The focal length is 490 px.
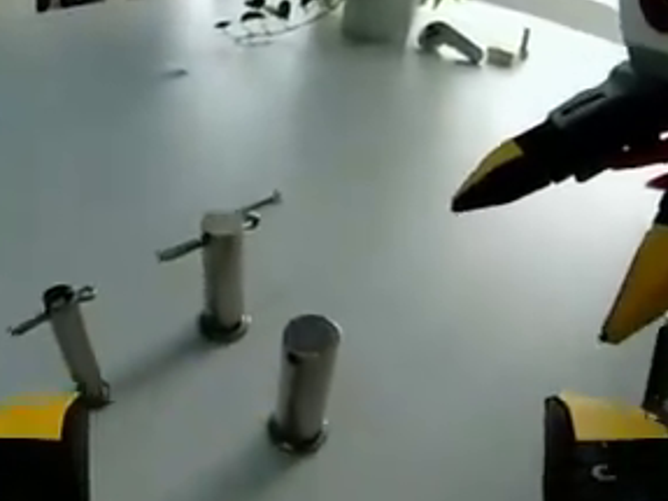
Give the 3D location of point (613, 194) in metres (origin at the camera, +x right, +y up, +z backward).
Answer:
(0.286, 0.049, -0.444)

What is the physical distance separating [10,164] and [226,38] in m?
0.488

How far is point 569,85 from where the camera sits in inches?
31.50

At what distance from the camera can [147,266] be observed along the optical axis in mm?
279

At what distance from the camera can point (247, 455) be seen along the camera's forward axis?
0.195 meters

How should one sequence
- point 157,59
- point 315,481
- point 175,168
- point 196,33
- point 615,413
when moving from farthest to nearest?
1. point 196,33
2. point 157,59
3. point 175,168
4. point 315,481
5. point 615,413

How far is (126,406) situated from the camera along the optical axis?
0.661ft

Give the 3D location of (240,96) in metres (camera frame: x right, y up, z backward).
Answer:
(-0.103, 0.169, -0.520)

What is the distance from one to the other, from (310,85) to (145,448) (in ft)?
1.621

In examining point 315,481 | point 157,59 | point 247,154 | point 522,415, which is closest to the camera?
point 315,481

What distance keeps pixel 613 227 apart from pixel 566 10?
2185mm

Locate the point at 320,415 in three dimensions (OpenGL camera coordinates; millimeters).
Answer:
(-5, -67, -191)

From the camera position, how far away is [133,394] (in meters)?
0.208

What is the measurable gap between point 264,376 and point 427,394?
79 millimetres

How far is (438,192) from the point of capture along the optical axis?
1.311ft

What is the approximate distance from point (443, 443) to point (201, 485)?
0.107m

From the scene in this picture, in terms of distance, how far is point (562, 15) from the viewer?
6.721 feet

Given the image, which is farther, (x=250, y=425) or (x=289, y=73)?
(x=289, y=73)

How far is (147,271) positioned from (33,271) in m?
0.073

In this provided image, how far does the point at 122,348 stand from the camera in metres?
0.227

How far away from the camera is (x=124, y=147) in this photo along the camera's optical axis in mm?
392

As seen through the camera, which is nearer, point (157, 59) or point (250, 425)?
point (250, 425)

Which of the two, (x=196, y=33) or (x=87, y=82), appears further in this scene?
(x=196, y=33)
